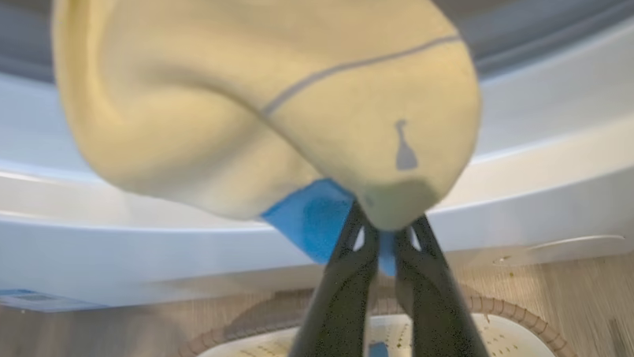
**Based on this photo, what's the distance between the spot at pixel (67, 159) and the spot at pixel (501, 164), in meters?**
0.190m

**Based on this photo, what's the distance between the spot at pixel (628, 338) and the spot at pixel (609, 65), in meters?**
0.384m

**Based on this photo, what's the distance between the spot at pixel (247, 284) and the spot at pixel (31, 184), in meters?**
0.189m

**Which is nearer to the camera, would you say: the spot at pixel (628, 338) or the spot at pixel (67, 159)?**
the spot at pixel (67, 159)

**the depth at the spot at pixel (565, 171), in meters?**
0.163m

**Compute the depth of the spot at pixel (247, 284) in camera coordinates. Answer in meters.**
0.337m

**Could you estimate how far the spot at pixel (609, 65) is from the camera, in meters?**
0.118m

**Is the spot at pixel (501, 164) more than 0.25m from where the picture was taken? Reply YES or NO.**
NO

